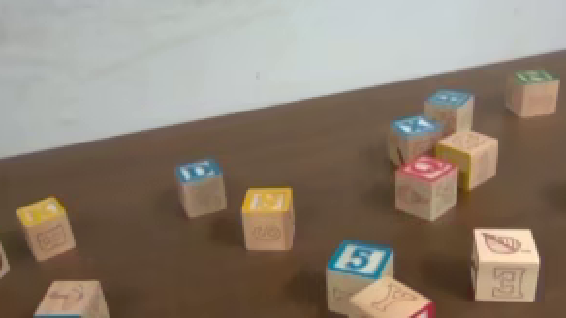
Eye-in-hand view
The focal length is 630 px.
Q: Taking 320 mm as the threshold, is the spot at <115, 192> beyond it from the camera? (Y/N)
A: Y
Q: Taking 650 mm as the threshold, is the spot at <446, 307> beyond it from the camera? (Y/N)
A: N
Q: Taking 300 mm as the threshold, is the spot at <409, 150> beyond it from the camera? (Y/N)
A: Y
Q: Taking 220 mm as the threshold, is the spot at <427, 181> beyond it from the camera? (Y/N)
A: Y
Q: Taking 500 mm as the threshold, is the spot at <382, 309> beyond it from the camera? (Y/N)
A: N
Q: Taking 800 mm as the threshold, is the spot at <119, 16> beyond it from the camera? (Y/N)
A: N
